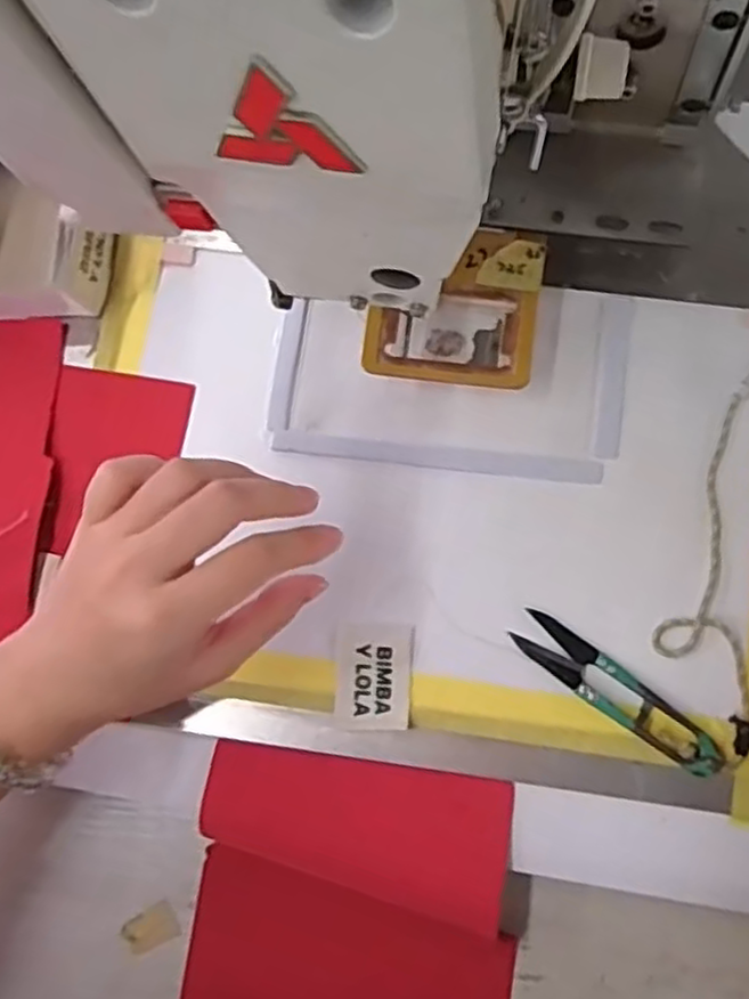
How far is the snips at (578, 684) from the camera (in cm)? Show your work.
Edges: (526, 610), (726, 763)
True size: about 11.5 cm
Size in pixels = sqrt((726 - 526)^2 + (763 - 610)^2) = 252 px
Focal length: about 790 px
Depth = focal length * true size / size in pixels = 790 * 11.5 / 252 = 36.1 cm
